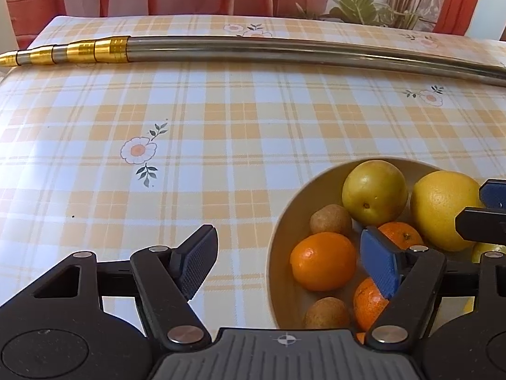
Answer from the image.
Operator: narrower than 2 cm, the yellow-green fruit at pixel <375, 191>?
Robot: No.
